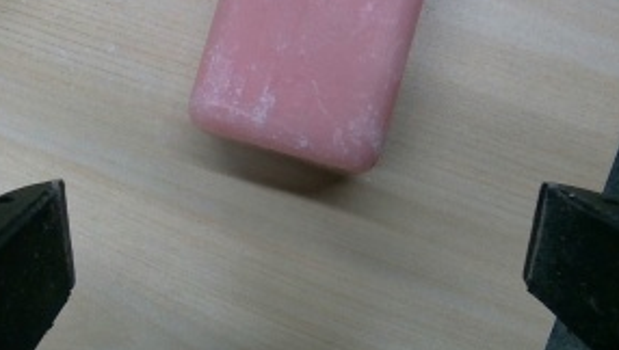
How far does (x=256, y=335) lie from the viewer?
5.92 inches

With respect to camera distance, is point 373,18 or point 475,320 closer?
point 373,18

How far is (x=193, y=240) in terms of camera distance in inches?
5.88

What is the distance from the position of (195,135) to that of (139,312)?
0.06 m

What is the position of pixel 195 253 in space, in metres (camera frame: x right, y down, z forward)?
(-0.037, 0.025, 0.149)

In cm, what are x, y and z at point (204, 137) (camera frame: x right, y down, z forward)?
(-3.4, -1.2, 14.9)

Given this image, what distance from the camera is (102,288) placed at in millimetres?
149

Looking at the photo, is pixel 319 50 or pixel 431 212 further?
pixel 431 212

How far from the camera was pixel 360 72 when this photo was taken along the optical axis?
119 mm

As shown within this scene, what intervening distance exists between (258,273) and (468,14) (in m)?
0.10

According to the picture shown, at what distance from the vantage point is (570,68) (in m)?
0.15

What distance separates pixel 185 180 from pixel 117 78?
40 millimetres

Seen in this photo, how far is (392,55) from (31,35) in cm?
11.8

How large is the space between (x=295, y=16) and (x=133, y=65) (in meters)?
0.06

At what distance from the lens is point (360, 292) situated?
0.15m

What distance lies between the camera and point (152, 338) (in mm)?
149

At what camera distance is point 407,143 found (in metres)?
0.15

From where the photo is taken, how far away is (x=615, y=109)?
15.2 centimetres

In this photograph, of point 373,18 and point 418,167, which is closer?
point 373,18

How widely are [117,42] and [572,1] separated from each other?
14.3 cm

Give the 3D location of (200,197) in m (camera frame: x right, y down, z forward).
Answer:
(-0.035, 0.007, 0.149)
